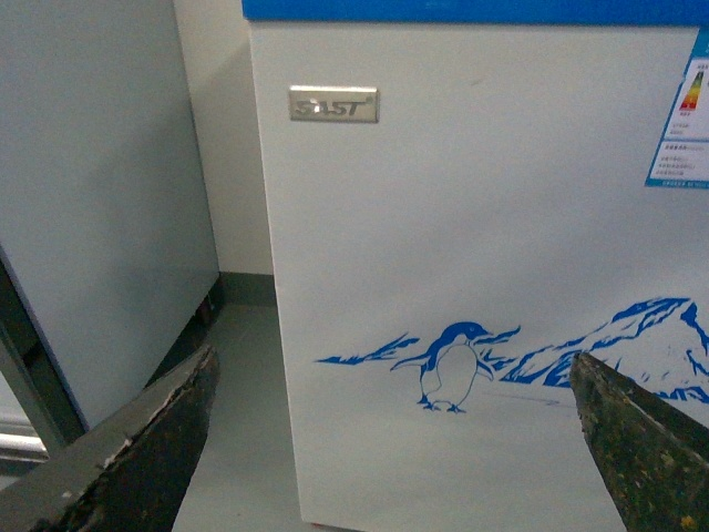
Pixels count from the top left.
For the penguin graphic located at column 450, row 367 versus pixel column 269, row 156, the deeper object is the penguin graphic located at column 450, row 367.
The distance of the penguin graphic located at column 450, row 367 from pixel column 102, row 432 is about 41.9 centimetres.
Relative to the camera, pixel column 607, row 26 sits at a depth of 28.7 centimetres.
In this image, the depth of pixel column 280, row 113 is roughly 35.0 centimetres.
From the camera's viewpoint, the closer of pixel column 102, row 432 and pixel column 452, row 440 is pixel column 102, row 432.
